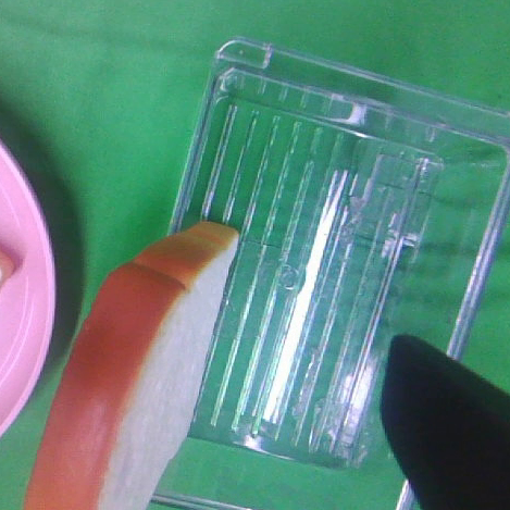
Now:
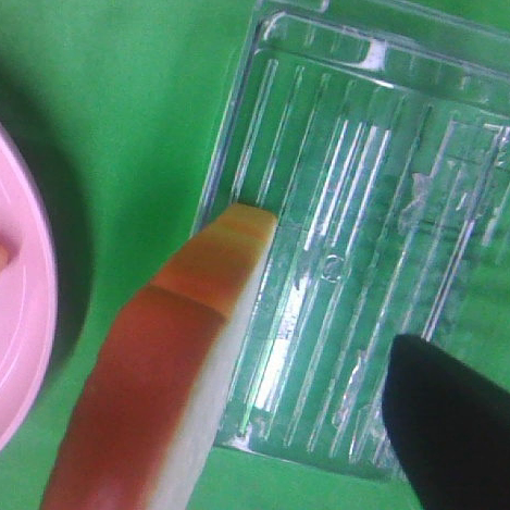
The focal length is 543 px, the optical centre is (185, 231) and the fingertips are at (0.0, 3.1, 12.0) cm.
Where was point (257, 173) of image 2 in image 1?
[222, 197]
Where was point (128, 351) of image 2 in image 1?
[112, 305]
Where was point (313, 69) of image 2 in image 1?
[266, 113]
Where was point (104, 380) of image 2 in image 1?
[94, 324]
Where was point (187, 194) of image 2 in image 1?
[164, 214]
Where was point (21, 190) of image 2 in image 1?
[26, 209]
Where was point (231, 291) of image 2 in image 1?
[192, 271]
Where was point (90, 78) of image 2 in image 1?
[85, 120]
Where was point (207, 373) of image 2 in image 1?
[173, 325]
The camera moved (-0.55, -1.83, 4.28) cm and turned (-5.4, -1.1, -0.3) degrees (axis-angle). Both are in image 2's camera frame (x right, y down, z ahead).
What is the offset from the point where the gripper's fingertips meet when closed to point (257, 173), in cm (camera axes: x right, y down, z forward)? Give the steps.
Match in image 1: (222, 197)
Lens distortion: small
With the camera's turn undone = (222, 197) rotated by (5.4, 1.1, 0.3) degrees = (233, 145)
Disparity in y = 145 - 173 = -28 px
Pixels from centre = 145 - 231 = -86 px
Depth = (focal length · move down - pixels from centre · move ahead) / disparity = (543 · (-1.83) - (-86) · 4.28) / (-28) = (-993.69 - (-368.08)) / (-28) = -625.61 / (-28) = 22.3 cm
Right of the camera = (x - centre x) · depth / focal length = (257 - 185) · 22.3 / 543 = 3.0 cm
Down from the camera = (y - centre y) · depth / focal length = (173 - 231) · 22.3 / 543 = -2.4 cm
Offset = (right, down, depth) - fingertips = (3.0, -2.4, 22.3) - (0.0, 3.1, 12.0) = (3.0, -5.5, 10.3) cm
Would closing now pinch that exact spot? no
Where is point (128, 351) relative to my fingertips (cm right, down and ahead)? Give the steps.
Match in image 1: (112, 305)
Lens distortion: small
With the camera's turn undone = (112, 305) rotated by (5.4, 1.1, 0.3) degrees = (123, 253)
Disparity in y = 253 - 351 = -98 px
Pixels from centre = 253 - 231 = 22 px
Depth = (focal length · move down - pixels from centre · move ahead) / disparity = (543 · (-1.83) - 22 · 4.28) / (-98) = (-993.69 - 94.16) / (-98) = -1087.85 / (-98) = 11.1 cm
Right of the camera = (x - centre x) · depth / focal length = (128 - 185) · 11.1 / 543 = -1.2 cm
Down from the camera = (y - centre y) · depth / focal length = (351 - 231) · 11.1 / 543 = 2.5 cm
Offset = (right, down, depth) - fingertips = (-1.2, 2.5, 11.1) - (0.0, 3.1, 12.0) = (-1.2, -0.6, -0.9) cm
Would closing now pinch that exact spot? yes
